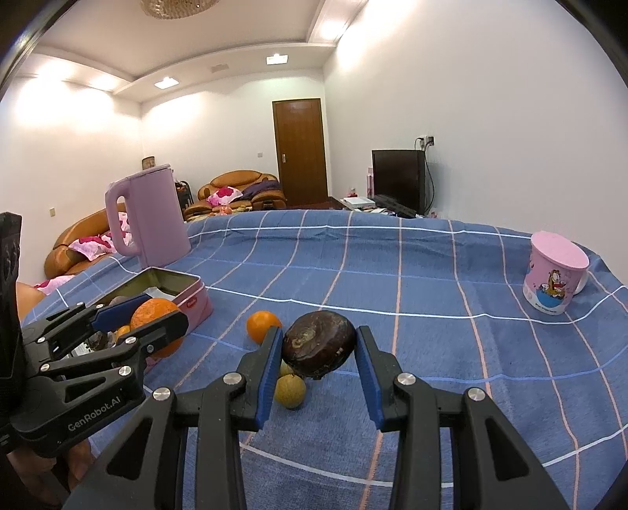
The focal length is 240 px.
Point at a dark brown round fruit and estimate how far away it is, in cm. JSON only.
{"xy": [319, 342], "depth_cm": 10.7}
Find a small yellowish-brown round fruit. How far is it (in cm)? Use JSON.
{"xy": [291, 387], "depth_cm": 16.3}
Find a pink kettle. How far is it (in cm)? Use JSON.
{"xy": [156, 220], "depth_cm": 42.3}
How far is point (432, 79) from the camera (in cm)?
108.6
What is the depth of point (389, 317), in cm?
25.6
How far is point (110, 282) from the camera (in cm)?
38.5
